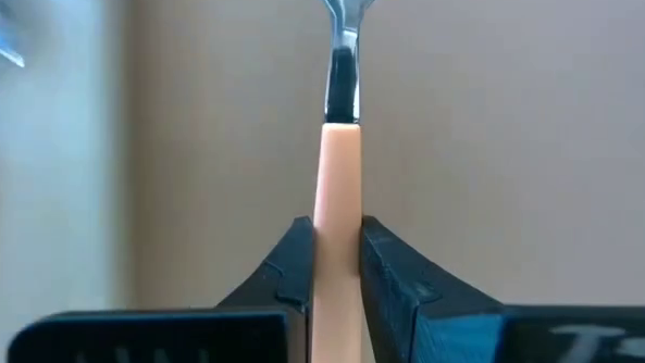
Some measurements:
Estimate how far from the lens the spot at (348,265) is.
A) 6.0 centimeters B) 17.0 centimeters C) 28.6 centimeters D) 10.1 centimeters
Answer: D
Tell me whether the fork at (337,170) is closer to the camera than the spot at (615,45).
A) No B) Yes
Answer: B
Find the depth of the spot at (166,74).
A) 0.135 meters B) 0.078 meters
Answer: A
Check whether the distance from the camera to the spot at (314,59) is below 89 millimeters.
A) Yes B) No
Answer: B
